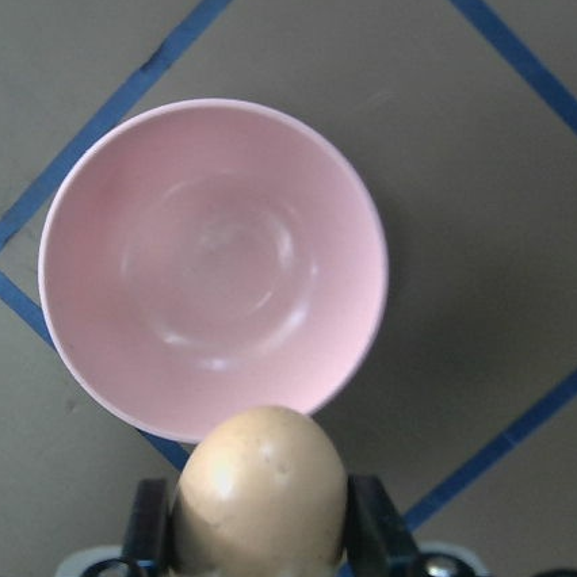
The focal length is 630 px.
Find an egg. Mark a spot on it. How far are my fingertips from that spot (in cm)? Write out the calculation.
Where the fingertips would meet: at (256, 514), depth ≈ 16.0 cm
Egg: at (260, 497), depth ≈ 13.3 cm
Ahead = object depth − fingertip depth = 13.3 − 16.0 = -2.7 cm
Right of the fingertips ≈ -0.1 cm
Down from the fingertips ≈ -1.3 cm
Distance = √(ahead² + right² + down²) = √((-2.7)² + (-0.1)² + (-1.3)²) = 3.0 cm
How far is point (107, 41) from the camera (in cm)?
28.7
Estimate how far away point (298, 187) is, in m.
0.26
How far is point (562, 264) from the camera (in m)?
0.28
